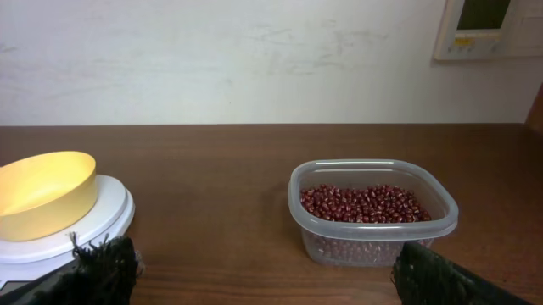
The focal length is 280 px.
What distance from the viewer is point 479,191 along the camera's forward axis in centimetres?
39.8

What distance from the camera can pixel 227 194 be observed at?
404 millimetres

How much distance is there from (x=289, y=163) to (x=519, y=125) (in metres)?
0.535

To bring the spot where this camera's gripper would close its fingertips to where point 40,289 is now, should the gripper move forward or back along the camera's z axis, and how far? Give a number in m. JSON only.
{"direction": "back", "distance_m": 0.035}

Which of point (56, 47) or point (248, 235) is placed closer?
point (248, 235)

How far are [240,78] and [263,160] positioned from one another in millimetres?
201

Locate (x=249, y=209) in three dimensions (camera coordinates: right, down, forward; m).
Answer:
(-0.026, 0.079, 0.375)

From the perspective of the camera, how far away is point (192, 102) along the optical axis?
0.611 meters

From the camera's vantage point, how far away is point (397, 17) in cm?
52.1

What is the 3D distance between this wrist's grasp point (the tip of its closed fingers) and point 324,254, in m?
0.205

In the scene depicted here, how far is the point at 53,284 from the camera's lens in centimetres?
6.2

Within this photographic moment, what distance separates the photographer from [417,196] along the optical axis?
315 mm

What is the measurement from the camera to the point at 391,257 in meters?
0.270

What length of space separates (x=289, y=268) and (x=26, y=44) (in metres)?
0.674

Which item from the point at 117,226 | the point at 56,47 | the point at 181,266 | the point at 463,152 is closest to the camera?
the point at 181,266

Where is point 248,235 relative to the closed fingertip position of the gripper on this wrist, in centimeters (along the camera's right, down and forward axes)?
(-2.5, 6.7, 23.8)

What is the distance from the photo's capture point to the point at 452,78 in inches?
22.58

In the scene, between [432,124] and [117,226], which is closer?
[117,226]

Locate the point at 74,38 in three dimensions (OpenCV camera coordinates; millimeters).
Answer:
(-392, -229, 549)

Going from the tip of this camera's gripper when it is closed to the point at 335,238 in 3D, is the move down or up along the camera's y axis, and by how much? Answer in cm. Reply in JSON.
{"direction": "down", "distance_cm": 4.2}

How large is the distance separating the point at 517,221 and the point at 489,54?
36.9 centimetres

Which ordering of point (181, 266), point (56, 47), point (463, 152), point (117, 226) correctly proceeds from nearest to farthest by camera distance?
point (181, 266), point (117, 226), point (463, 152), point (56, 47)

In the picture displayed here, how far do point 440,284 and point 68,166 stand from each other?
0.407 metres

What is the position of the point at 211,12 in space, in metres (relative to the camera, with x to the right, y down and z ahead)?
(-0.110, -0.267, 0.523)

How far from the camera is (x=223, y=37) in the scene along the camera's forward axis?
21.41 inches

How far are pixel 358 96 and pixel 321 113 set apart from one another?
88 millimetres

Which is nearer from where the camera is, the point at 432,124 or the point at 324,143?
the point at 324,143
